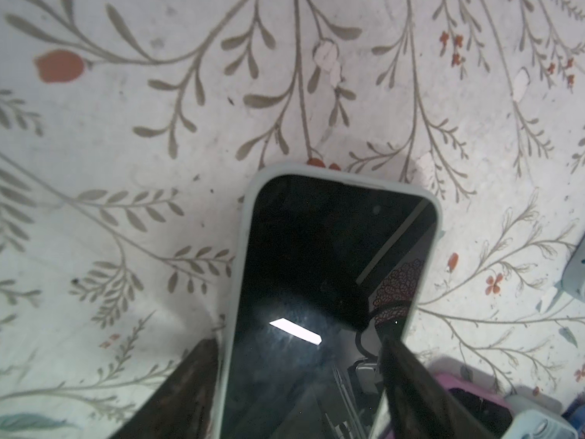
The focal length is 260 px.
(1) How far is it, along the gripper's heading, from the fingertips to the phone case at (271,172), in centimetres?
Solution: 1.9 cm
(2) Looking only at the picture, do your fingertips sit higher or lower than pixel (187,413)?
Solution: higher
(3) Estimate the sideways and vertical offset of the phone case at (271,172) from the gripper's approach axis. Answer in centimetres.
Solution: left by 0.8 cm, then up by 5.9 cm
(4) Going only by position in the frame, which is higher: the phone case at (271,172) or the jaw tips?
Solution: the phone case at (271,172)
